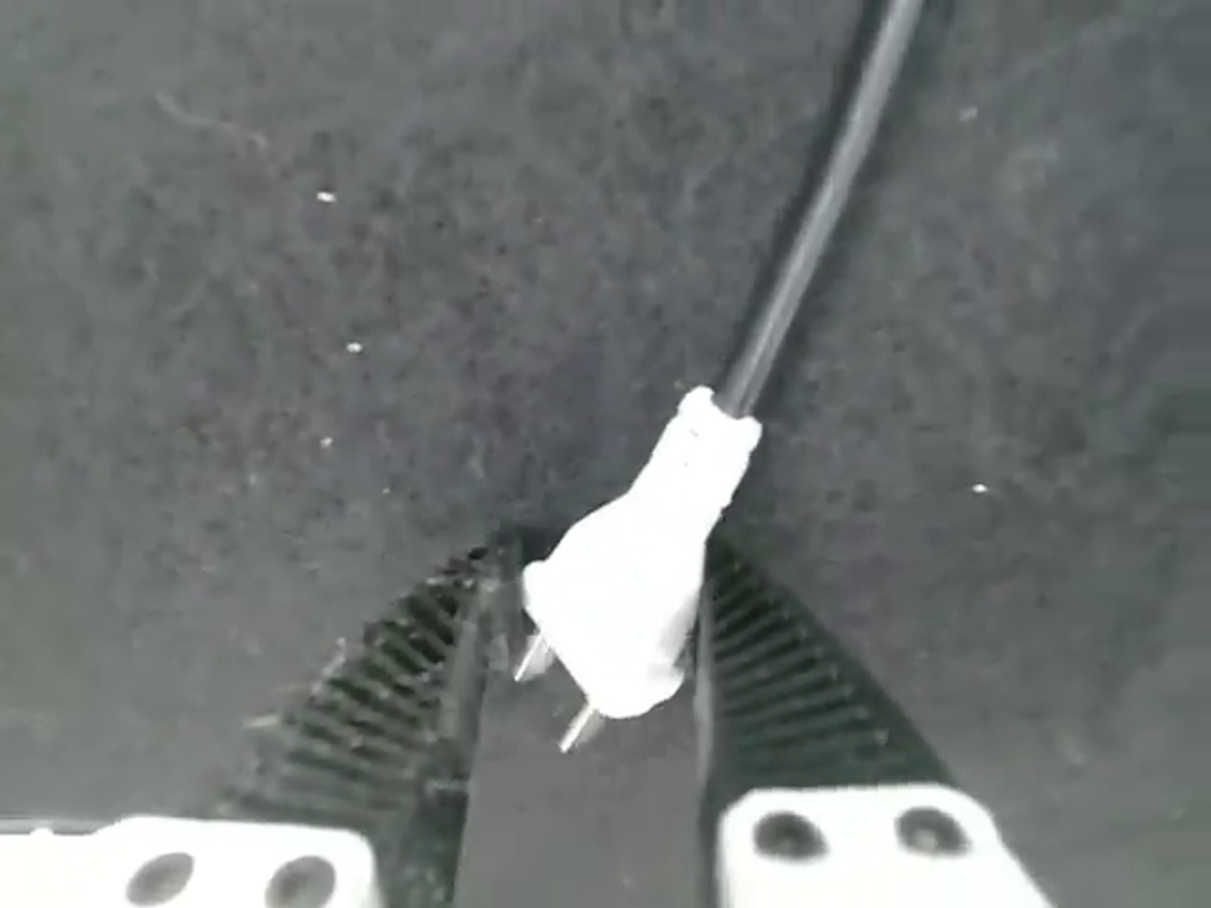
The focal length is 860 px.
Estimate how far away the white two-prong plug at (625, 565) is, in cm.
11.6
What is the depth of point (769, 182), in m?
0.094
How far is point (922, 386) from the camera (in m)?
0.105
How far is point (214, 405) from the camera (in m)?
0.115
